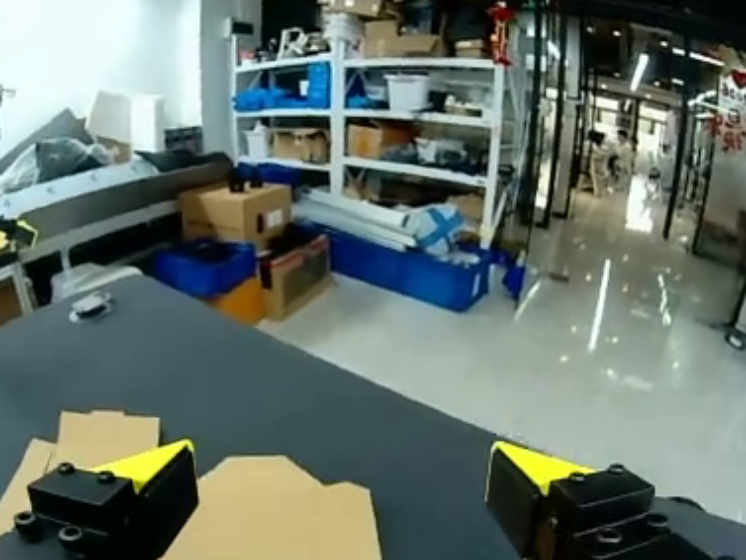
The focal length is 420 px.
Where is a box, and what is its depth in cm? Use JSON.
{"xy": [256, 214], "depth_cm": 212.3}
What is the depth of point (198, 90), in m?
3.172
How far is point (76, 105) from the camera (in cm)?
257.7
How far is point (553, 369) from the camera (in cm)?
178.7
